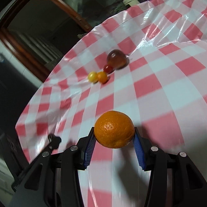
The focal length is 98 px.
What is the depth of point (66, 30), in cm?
226.3
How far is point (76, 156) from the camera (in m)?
0.069
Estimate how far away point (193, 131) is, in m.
0.096
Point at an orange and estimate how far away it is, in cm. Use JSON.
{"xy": [114, 130], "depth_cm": 9.9}
